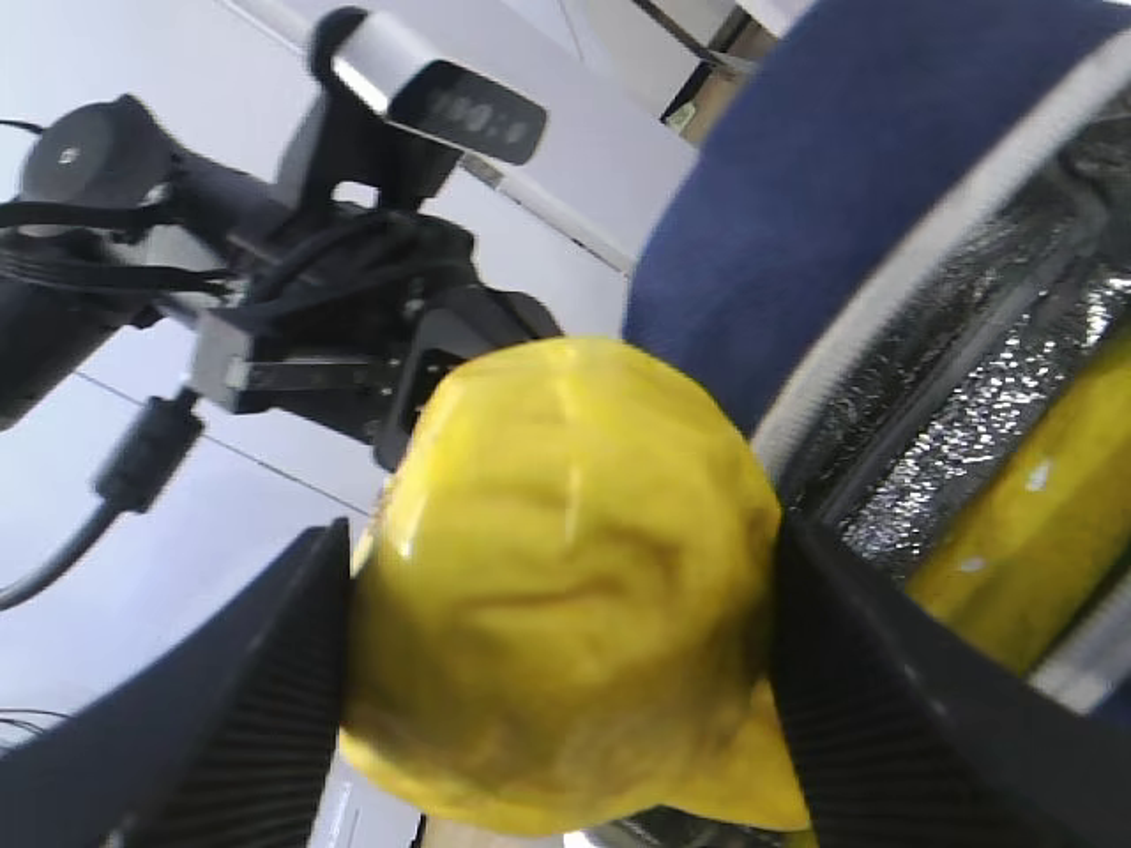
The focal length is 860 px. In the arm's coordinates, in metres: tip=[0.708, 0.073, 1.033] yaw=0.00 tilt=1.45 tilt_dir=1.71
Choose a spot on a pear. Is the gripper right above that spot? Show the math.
Pear: at (566, 707)
Where the gripper would land: (561, 573)
Offset right in the picture ≈ 0.002 m
Offset up in the picture ≈ -0.023 m
Picture right, in the arm's axes = (cos(yaw), sin(yaw)) = (cos(0.00), sin(0.00)) = (1.000, 0.000)
Picture up, in the arm's axes = (-sin(yaw), cos(yaw)) = (0.000, 1.000)
Move = offset right · picture right + offset up · picture up = 0.002 · (1.000, 0.000) + (-0.023) · (0.000, 1.000) = (0.002, -0.023) m
New position = tip + move = (0.708, 0.073) + (0.002, -0.023) = (0.710, 0.050) m
Length of the move = √(0.002² + (-0.023)²) = 0.023 m
Lined up (within 0.02 m)? 0.023 ≥ 0.02, so no
